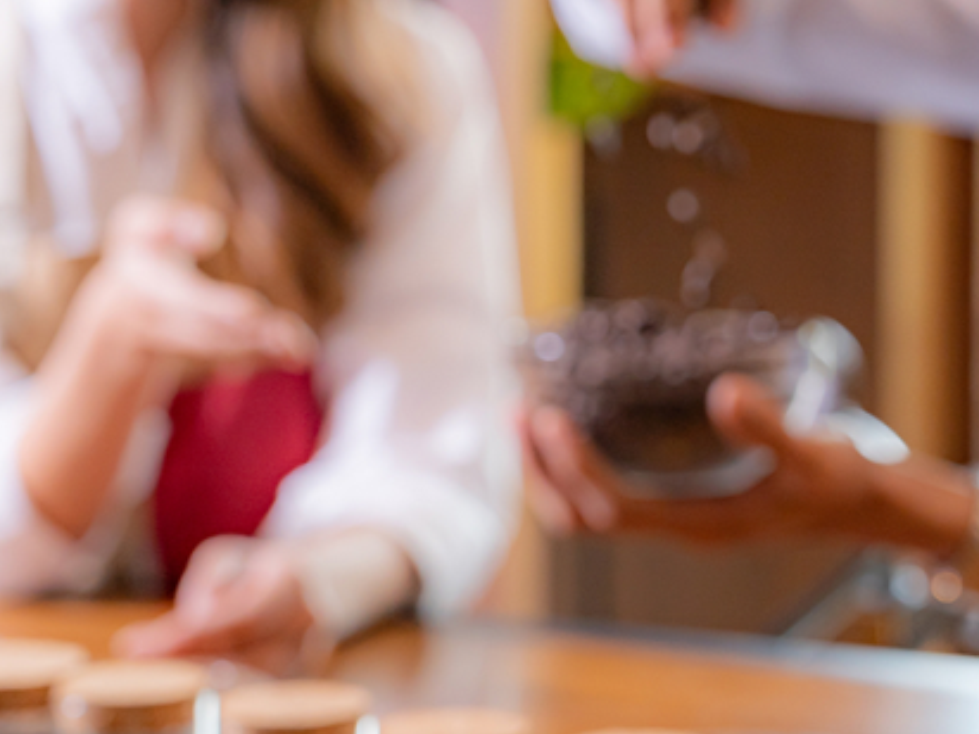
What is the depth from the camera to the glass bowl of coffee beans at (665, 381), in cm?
111.1
